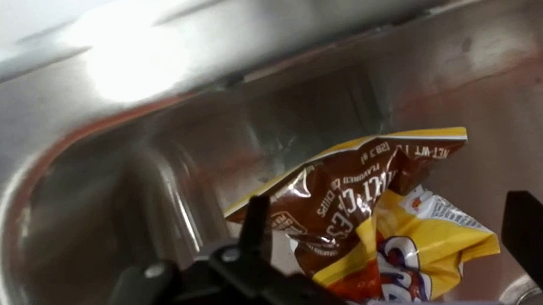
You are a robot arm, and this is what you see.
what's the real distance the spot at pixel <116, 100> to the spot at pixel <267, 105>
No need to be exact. approximately 12 centimeters
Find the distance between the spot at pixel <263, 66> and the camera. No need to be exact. approximately 14 centimeters
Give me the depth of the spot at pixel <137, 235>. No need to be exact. approximately 23 centimeters
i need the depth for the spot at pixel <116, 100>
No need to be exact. approximately 15 centimeters
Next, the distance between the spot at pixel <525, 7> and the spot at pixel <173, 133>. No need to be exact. approximately 20 centimeters
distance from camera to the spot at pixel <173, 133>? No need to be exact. approximately 23 centimeters
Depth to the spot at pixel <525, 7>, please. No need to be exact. approximately 23 centimeters
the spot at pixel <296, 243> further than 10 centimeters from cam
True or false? true
